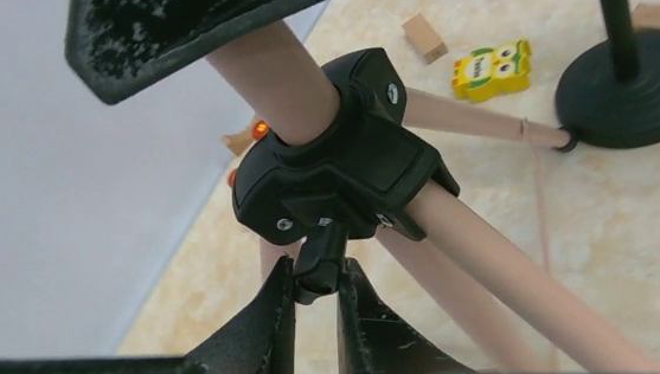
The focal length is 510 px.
| depth at the yellow owl toy at (491, 69) | 48.0 cm |
| the black hub at (337, 165) distance to camera | 12.0 cm |
| the little black lever at (321, 256) camera depth | 12.5 cm |
| the surface at (434, 336) camera depth | 37.8 cm |
| estimated depth of the surface at (401, 302) | 41.1 cm |
| measured depth of the surface at (325, 60) | 68.4 cm |
| farthest of the surface at (287, 118) and the surface at (204, 310) | the surface at (204, 310) |
